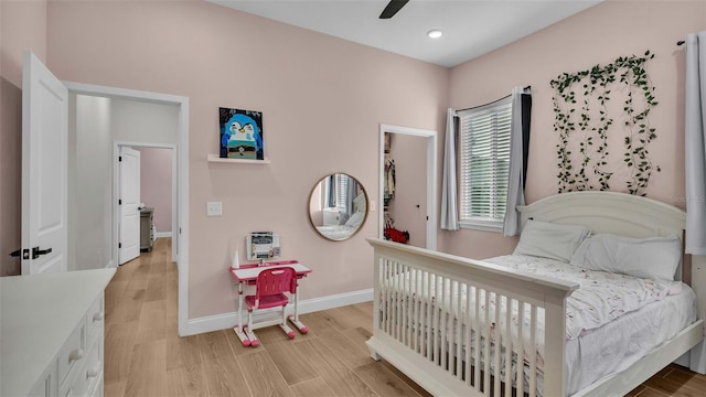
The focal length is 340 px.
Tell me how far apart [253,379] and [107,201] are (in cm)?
442

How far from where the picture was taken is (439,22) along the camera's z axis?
3.37 m

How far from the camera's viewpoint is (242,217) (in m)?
3.20

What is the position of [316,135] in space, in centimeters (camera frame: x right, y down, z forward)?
(-39, -66, 357)

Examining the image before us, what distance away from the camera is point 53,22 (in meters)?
2.50

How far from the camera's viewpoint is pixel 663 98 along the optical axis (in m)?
2.68

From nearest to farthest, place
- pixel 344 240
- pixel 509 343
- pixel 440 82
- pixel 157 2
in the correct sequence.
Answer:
pixel 509 343 → pixel 157 2 → pixel 344 240 → pixel 440 82

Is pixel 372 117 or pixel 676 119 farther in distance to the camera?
pixel 372 117

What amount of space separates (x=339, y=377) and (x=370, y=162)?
2338mm

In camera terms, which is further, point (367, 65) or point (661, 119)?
point (367, 65)

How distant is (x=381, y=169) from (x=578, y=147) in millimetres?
1985

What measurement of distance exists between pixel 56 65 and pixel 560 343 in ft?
11.9

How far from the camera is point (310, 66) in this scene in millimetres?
3525

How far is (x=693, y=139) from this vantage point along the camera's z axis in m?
2.38

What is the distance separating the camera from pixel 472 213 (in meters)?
4.34

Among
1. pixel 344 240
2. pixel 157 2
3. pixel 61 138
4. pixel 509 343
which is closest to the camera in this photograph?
pixel 509 343

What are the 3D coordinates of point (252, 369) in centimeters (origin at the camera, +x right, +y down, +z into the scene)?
(-71, 121, 240)

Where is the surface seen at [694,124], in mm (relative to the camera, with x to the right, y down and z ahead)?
(2390, -521, 2391)

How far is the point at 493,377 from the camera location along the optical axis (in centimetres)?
179

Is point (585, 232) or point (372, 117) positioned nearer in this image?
point (585, 232)

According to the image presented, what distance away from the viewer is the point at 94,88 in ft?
8.61

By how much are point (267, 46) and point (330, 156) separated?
48.2 inches

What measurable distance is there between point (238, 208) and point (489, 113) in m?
3.06
